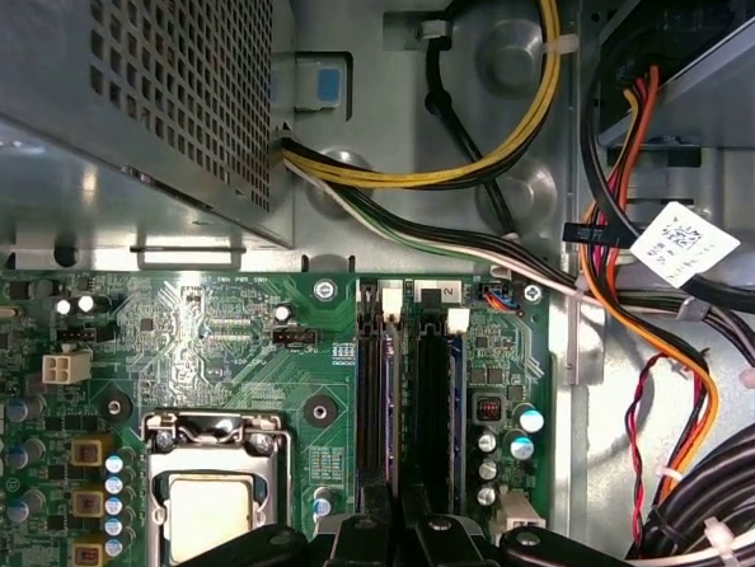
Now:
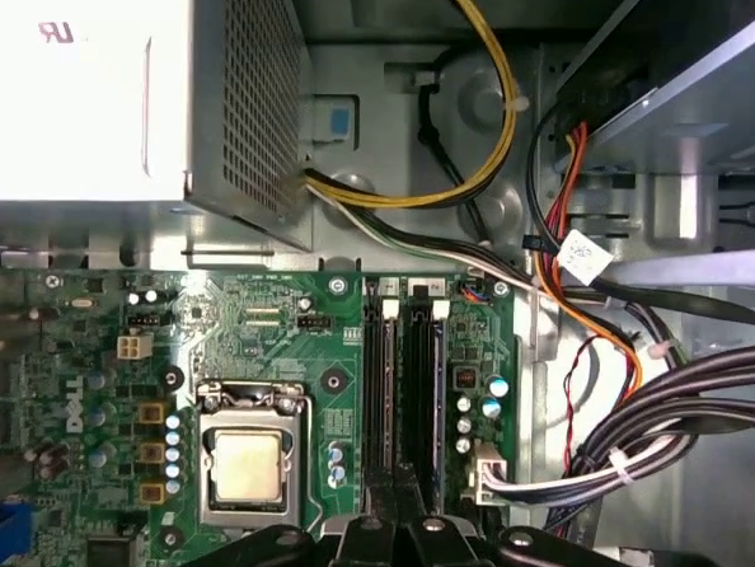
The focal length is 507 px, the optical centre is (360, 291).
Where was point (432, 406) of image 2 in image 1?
[447, 445]
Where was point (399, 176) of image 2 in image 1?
[402, 151]
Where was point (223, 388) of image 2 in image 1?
[179, 420]
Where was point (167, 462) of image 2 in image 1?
[107, 515]
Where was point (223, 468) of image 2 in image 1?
[178, 523]
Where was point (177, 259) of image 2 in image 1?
[125, 258]
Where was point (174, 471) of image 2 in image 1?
[116, 527]
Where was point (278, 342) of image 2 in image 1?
[250, 362]
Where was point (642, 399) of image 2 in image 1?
[749, 449]
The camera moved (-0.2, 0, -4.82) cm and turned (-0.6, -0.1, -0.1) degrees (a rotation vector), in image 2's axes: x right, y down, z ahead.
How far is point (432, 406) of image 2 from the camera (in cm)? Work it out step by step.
Same point in image 1: (447, 445)
Lens distortion: small
Corrected for the turn = (447, 445) rotated by (0.6, 0.1, 0.1) degrees = (447, 439)
Parallax in y = 439 − 406 = 33 px
Pixels from centre = 439 − 291 = 148 px
Depth = (focal length × move down − pixels from centre × move ahead) ÷ parallax = (507 × 0 − 148 × (-4.82)) ÷ 33 = (0 − (-713.36)) ÷ 33 = 713.36 ÷ 33 = 21.6 cm
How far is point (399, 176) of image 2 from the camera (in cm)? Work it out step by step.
Same point in image 1: (402, 151)
Lens distortion: small
Corrected for the turn = (402, 151) rotated by (0.6, 0.1, 0.1) degrees = (403, 145)
Parallax in y = 145 − 176 = -31 px
Pixels from centre = 145 − 291 = -146 px
Depth = (focal length × move down − pixels from centre × move ahead) ÷ parallax = (507 × 0 − (-146) × (-4.82)) ÷ (-31) = (0 − 703.72) ÷ (-31) = -703.72 ÷ (-31) = 22.7 cm
